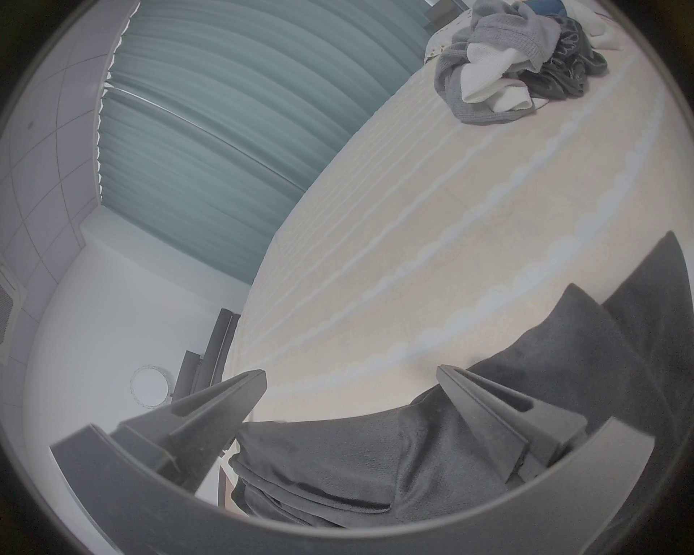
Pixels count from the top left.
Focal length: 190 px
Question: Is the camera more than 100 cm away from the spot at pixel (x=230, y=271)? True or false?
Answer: true

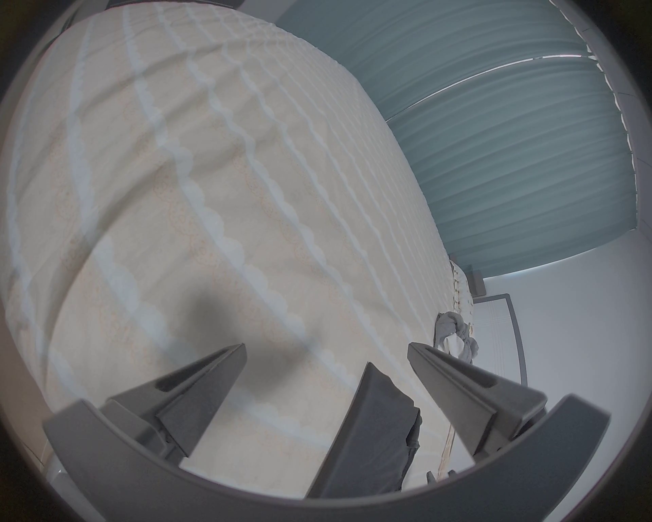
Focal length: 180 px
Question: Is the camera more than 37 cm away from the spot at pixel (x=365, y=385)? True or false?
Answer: false

